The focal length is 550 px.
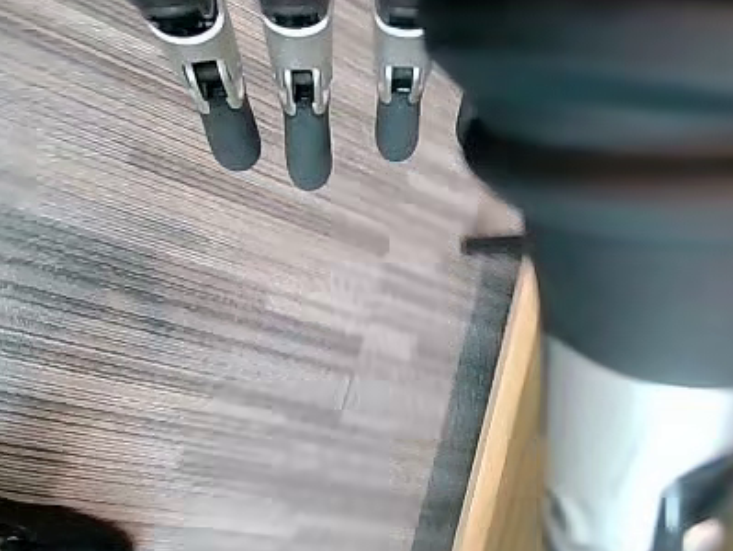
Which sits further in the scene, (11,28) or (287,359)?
(287,359)

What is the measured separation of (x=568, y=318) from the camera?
0.069 m

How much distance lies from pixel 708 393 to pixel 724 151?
0.028 meters

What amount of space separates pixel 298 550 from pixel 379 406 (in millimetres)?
178

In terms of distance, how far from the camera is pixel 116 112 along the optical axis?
51.7 cm

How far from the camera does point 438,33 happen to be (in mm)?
61

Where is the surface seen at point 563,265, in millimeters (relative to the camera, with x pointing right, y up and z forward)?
(23, 1, 66)

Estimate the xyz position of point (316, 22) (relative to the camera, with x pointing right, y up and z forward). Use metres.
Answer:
(-0.012, 0.059, 0.127)

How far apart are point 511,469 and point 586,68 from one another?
0.619 meters

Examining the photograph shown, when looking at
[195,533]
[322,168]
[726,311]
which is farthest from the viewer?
[195,533]

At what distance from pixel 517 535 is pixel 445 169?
41.9cm

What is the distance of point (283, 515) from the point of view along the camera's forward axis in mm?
618

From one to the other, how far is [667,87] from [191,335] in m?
0.557

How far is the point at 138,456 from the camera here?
545 millimetres

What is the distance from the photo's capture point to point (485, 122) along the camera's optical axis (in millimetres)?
65

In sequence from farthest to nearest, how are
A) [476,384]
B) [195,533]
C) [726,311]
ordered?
[476,384] > [195,533] > [726,311]

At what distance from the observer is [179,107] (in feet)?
1.778

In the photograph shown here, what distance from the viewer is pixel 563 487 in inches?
3.11

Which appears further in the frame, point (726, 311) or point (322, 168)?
point (322, 168)

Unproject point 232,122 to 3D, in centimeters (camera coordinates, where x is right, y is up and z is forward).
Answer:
(-3.8, 4.4, 15.5)

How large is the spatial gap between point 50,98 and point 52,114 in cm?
1.5

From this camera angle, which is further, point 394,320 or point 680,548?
point 394,320

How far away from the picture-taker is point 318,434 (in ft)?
2.072
